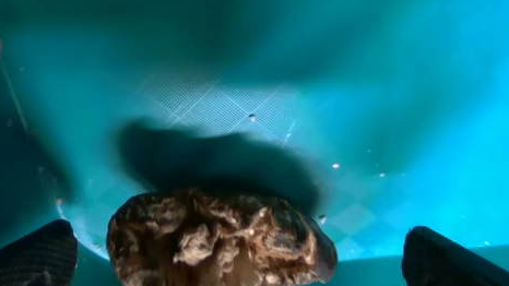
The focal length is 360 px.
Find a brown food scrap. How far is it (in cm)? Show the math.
Location: (217, 243)
Edge pixels: (107, 248), (334, 248)
Size in the image = 334 − 107 = 227 px
True size ≈ 5.9 cm
Distance = focal length × true size / size in the image = 360 × 5.9 / 227 = 9.4 cm
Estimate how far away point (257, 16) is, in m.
0.079
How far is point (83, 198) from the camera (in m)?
0.102
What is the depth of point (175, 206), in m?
0.086
